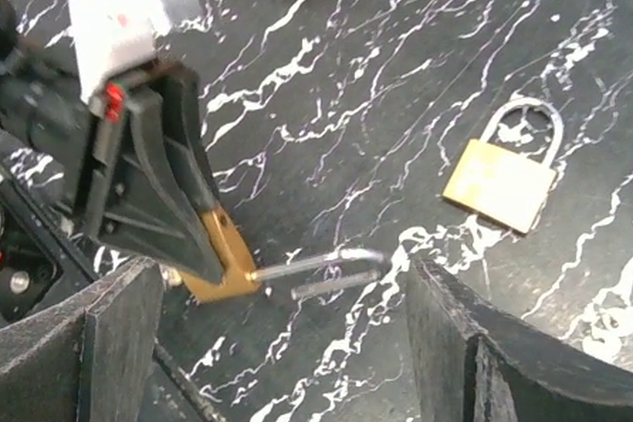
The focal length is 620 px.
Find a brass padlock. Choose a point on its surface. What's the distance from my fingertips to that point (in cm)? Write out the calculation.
Where the fingertips would meet: at (279, 271), depth: about 14.9 cm
Brass padlock: at (500, 184), depth: about 45.3 cm
Forward = object depth - fingertip depth = 45.3 - 14.9 = 30.4 cm
Right of the fingertips: about 14.7 cm
Down from the fingertips: about -2.8 cm
Distance = sqrt(forward^2 + right^2 + down^2) = sqrt(30.4^2 + 14.7^2 + (-2.8)^2) = 33.9 cm
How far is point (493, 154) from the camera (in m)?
0.46
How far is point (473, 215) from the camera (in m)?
0.47
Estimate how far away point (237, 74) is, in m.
0.56
